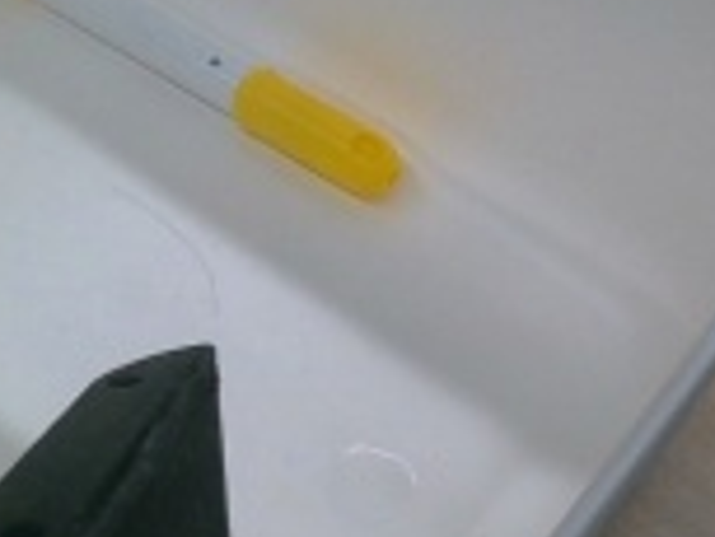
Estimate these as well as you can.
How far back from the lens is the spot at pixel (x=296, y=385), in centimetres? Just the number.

24.1

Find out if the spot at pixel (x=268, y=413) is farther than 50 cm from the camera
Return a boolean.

false

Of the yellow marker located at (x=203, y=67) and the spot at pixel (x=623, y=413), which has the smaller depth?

spot at pixel (x=623, y=413)

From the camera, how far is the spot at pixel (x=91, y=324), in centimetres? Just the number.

25.1

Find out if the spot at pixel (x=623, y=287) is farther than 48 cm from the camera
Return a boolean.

false

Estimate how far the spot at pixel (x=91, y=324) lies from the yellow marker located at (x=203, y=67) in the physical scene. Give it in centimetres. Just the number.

7.8

